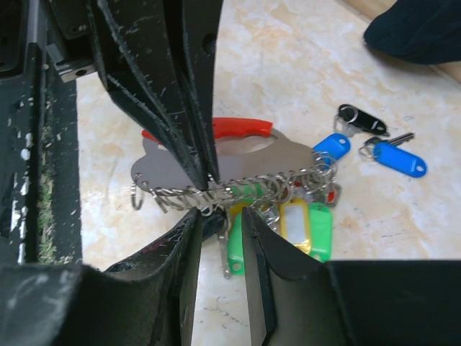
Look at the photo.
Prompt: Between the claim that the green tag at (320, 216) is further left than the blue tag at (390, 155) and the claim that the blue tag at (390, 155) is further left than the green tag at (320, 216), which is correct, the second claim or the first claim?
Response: The first claim.

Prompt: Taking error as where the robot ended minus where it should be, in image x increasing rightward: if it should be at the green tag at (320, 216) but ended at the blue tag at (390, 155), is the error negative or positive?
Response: Positive.

